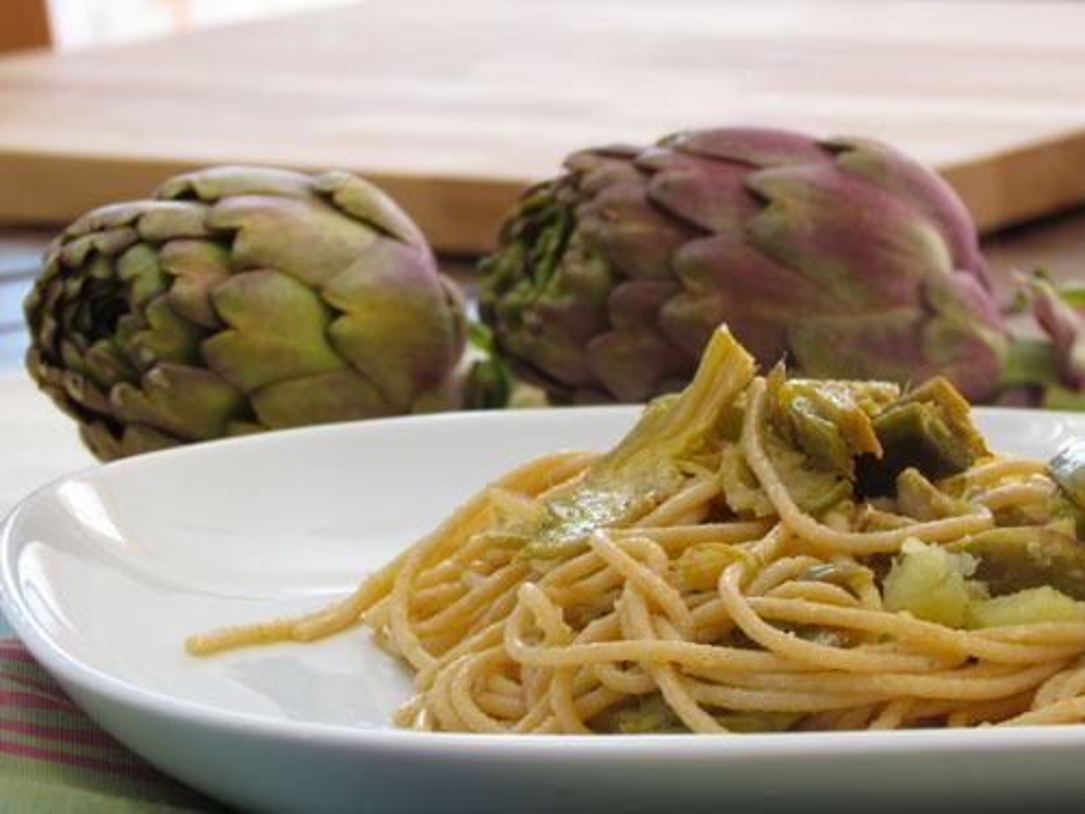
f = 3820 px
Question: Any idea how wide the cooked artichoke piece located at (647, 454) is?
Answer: Roughly 12 millimeters.

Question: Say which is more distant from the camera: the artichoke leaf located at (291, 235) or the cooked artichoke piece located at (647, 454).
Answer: The artichoke leaf is deeper.

